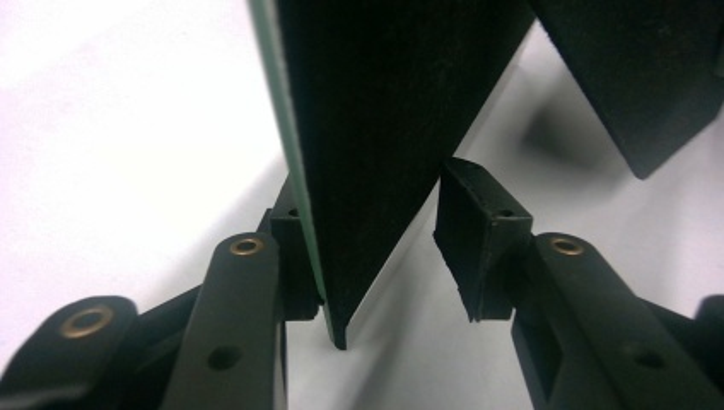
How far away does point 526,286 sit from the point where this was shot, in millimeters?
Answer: 75 mm.
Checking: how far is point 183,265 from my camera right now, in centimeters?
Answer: 13 cm.
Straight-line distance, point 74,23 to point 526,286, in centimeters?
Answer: 26 cm.
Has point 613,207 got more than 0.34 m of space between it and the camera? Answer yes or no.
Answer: No.
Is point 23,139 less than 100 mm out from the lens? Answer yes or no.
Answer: No.
